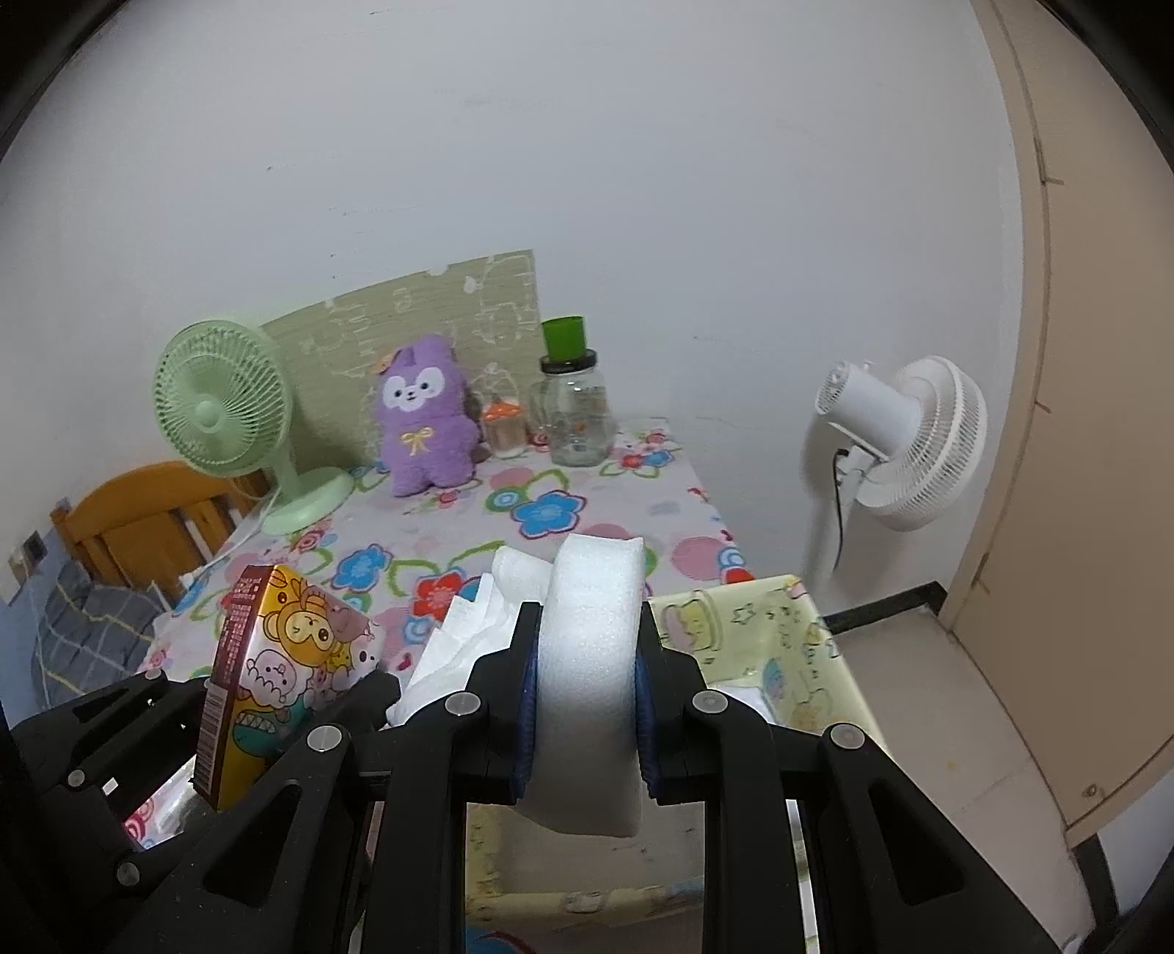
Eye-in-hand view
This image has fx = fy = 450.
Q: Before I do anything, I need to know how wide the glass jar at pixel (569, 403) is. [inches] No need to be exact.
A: 4 inches.
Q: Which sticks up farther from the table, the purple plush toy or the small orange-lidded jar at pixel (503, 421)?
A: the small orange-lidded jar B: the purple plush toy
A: B
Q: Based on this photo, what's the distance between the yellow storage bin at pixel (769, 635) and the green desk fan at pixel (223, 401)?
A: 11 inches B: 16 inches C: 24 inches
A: C
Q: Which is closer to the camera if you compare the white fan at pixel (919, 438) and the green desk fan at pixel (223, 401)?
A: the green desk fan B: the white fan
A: A
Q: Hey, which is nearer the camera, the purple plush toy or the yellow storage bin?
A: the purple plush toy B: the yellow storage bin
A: B
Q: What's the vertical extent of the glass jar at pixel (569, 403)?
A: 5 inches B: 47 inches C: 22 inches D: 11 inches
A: A
